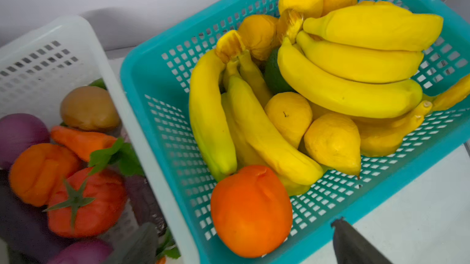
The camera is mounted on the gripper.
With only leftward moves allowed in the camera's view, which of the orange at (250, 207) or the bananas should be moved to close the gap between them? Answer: The bananas.
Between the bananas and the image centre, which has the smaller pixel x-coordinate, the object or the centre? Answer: The centre.
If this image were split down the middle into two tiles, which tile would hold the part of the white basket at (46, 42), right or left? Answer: Left.
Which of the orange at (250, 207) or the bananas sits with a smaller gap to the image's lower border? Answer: The orange.
